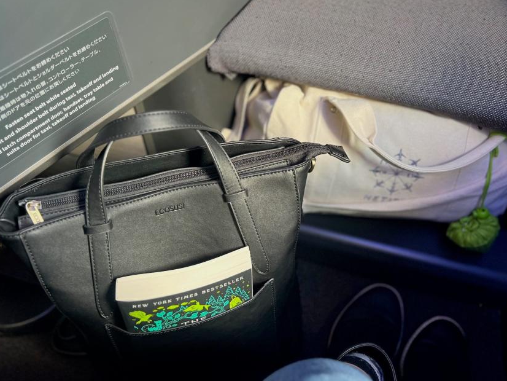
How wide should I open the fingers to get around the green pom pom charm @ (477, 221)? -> 60 millimetres
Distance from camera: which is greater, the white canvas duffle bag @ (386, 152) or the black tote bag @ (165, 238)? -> the white canvas duffle bag
